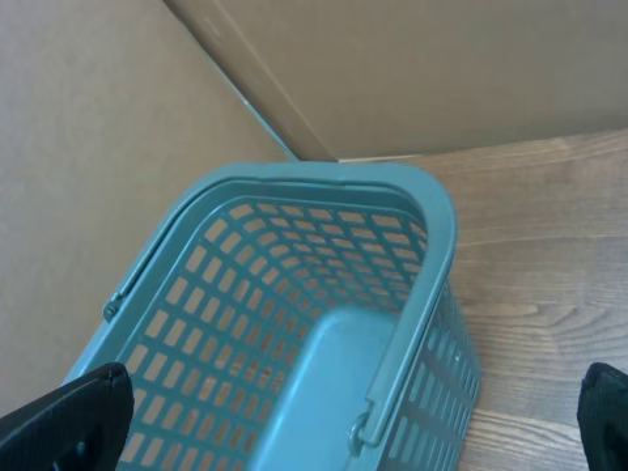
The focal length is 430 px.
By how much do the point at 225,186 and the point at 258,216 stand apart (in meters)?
0.048

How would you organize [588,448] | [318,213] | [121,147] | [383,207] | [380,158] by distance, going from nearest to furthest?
[588,448], [383,207], [318,213], [121,147], [380,158]

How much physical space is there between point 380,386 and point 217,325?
0.950 ft

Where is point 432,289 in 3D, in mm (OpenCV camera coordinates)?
(66, 30, 230)

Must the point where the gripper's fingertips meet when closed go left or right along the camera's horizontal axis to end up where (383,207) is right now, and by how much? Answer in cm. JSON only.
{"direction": "right", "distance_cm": 4.7}

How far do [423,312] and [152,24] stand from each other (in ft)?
2.132

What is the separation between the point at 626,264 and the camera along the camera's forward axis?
433 millimetres

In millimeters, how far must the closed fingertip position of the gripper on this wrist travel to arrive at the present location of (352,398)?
436

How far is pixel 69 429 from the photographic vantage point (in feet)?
0.258

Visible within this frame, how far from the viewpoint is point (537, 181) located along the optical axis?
547 millimetres

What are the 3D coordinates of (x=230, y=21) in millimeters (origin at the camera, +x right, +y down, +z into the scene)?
(-125, -325, 655)

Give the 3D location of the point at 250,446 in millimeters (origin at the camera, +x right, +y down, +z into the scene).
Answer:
(-74, 250, 508)

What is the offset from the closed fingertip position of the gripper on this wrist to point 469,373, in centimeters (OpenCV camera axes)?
(13.3, 9.0, 27.7)

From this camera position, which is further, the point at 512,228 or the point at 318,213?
the point at 512,228

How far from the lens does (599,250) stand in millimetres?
455

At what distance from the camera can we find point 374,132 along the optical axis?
0.739 m

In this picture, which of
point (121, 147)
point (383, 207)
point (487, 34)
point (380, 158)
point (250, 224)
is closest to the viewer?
point (383, 207)

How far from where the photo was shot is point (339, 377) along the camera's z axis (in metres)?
0.524

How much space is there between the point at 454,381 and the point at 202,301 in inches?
10.30

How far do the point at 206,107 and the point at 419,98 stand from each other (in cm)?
36.4

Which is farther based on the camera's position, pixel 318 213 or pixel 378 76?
pixel 378 76

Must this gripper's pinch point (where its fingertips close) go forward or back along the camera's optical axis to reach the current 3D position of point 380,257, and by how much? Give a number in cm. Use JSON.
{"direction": "forward", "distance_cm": 29.4}

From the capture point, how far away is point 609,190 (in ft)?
1.594

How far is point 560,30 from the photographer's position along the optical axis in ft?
1.521

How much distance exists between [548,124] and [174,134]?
56.6 centimetres

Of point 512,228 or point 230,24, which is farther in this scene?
point 230,24

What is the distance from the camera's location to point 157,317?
1.417ft
